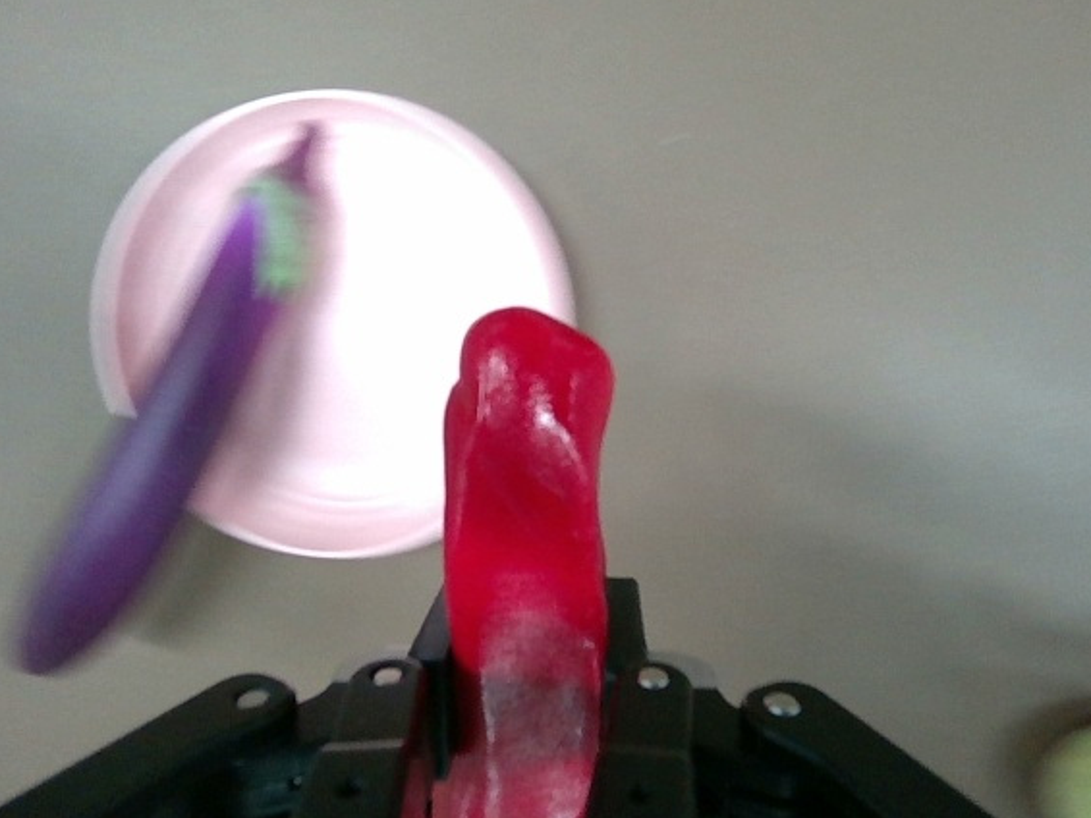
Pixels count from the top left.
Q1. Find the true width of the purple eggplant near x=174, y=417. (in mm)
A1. 33 mm

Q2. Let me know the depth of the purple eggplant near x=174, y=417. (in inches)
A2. 11.3 in

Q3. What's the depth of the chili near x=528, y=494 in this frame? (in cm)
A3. 12.1 cm

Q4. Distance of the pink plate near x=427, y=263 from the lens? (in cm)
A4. 33.0 cm

